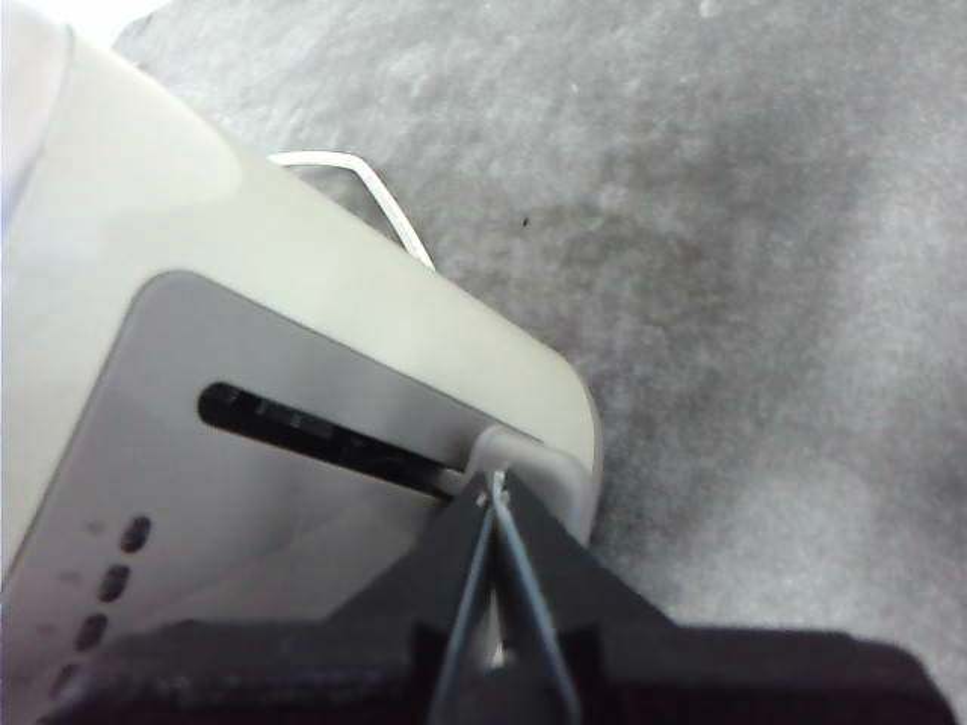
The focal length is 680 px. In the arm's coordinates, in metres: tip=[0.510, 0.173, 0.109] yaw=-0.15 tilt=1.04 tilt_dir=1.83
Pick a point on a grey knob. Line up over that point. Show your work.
Grey knob: at (532, 464)
Going straight down, the gripper lands at: (675, 609)
Gap right in the picture ≈ -0.007 m
Gap up in the picture ≈ 0.022 m
Picture right, in the arm's axes = (cos(yaw), sin(yaw)) = (cos(-0.15), sin(-0.15)) = (0.989, -0.149)
Picture up, in the arm's axes = (-sin(yaw), cos(yaw)) = (0.149, 0.989)
Move = gap right · picture right + gap up · picture up = -0.007 · (0.989, -0.149) + 0.022 · (0.149, 0.989) = (-0.004, 0.023) m
Goal = tip + move = (0.510, 0.173) + (-0.004, 0.023) = (0.506, 0.196) m
Length of the move = √((-0.004)² + 0.023²) = 0.023 m
Lined up before moving (within 0.02 m)? 0.023 ≥ 0.02, so no
